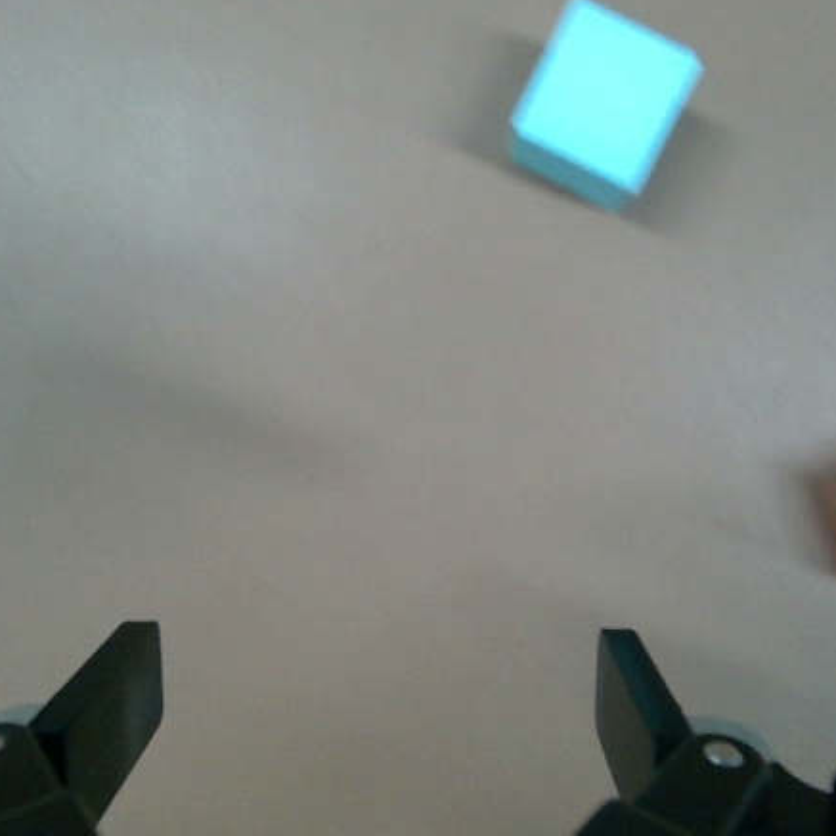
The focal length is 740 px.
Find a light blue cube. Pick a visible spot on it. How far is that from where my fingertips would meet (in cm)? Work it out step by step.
Where the fingertips would meet: at (380, 665), depth ≈ 16.4 cm
Light blue cube: at (609, 88), depth ≈ 31.2 cm
Ahead = object depth - fingertip depth = 31.2 - 16.4 = 14.8 cm
Right of the fingertips ≈ 8.7 cm
Down from the fingertips ≈ -18.7 cm
Straight-line distance = sqrt(ahead^2 + right^2 + down^2) = sqrt(14.8^2 + 8.7^2 + (-18.7)^2) = 25.4 cm
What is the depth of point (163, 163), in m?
0.386
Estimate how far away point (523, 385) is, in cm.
38.2
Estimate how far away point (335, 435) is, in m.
0.390
